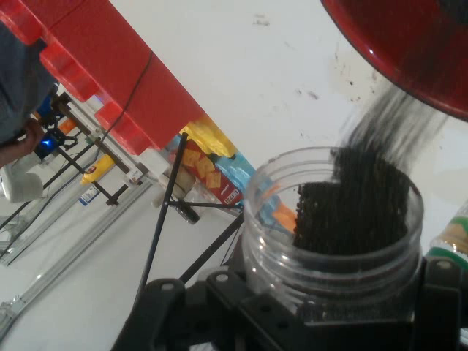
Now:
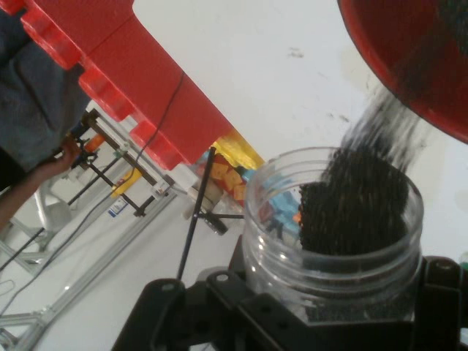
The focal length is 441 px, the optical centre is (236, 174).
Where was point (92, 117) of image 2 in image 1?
[63, 101]
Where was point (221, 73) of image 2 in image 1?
[186, 47]
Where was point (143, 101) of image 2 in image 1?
[109, 80]
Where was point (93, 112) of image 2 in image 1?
[64, 96]
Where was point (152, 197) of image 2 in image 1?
[125, 186]
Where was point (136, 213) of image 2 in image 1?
[108, 202]
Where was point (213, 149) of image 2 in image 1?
[185, 135]
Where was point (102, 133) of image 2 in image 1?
[73, 118]
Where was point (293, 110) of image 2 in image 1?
[261, 88]
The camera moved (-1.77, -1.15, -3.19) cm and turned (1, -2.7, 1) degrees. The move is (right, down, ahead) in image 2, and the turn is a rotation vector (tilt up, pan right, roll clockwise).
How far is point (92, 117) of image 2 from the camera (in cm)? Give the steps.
Match in image 1: (63, 101)
Lens distortion: small
Without the rotation = (63, 101) rotated by (-1, 2.7, -1) degrees = (86, 113)
Disparity in x = 86 - 92 = -6 px, too small to triangulate
Depth by eye ~ 215.6 cm
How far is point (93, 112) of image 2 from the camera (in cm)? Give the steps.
Match in image 1: (64, 96)
Lens distortion: small
Without the rotation = (64, 96) rotated by (-1, 2.7, -1) degrees = (87, 108)
Disparity in x = 87 - 93 = -6 px, too small to triangulate
Depth by eye ~ 214.3 cm
